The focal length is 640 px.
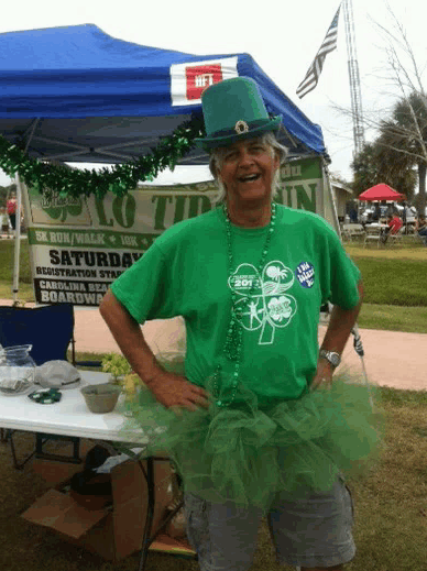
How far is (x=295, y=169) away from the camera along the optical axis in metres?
5.15

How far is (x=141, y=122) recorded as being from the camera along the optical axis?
500cm

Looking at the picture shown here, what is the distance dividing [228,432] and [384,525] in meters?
2.16

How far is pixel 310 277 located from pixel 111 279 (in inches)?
147

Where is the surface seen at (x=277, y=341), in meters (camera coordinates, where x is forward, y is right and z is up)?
(1.85, 0.19, -0.16)

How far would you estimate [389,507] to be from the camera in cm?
378

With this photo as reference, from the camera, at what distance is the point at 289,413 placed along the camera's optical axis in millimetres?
1866

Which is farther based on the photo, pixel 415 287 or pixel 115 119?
pixel 415 287

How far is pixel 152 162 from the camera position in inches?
159

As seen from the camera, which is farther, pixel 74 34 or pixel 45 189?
pixel 45 189

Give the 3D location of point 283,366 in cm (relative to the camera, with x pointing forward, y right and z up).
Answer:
(186, 20, -23)

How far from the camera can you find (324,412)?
192 cm

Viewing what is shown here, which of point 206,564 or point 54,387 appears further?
point 54,387

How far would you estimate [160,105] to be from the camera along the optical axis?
3.43 metres

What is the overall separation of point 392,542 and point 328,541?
1694 millimetres

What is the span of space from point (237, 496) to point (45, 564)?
71.0 inches

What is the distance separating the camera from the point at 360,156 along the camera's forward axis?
49293 millimetres

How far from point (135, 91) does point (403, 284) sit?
402 inches

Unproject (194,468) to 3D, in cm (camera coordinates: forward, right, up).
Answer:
(191, -6, -54)

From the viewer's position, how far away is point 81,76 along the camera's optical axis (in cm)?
349

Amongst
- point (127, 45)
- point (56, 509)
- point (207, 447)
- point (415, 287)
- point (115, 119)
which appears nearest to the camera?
point (207, 447)

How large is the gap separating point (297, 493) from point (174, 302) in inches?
26.7

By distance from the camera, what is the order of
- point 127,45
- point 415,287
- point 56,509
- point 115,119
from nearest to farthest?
point 56,509 → point 127,45 → point 115,119 → point 415,287
